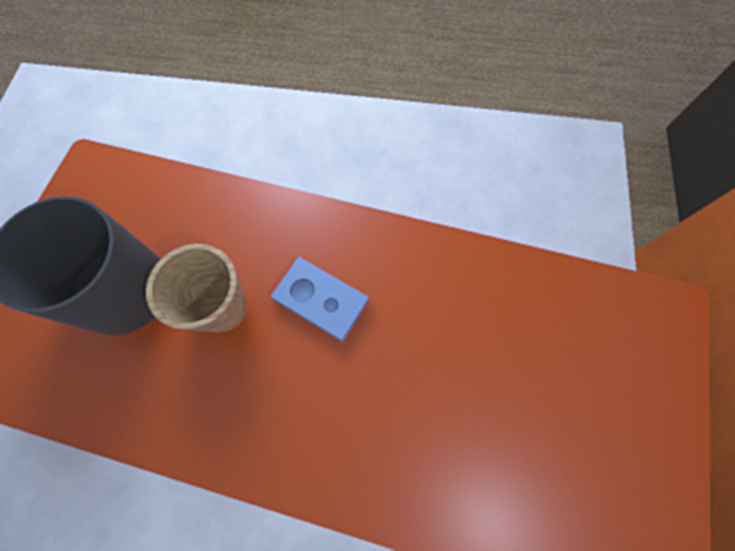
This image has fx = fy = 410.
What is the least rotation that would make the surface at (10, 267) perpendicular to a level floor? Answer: About 0 degrees.
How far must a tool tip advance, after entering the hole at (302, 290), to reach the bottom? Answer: About 8mm.
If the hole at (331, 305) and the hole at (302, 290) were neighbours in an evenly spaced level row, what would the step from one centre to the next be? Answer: About 30mm.
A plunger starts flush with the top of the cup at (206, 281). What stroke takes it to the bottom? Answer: About 68mm.
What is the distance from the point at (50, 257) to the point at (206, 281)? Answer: About 130mm.
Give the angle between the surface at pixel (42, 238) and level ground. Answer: About 89 degrees.
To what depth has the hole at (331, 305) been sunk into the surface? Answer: About 6mm.
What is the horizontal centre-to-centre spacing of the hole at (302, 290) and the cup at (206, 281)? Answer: About 77mm.
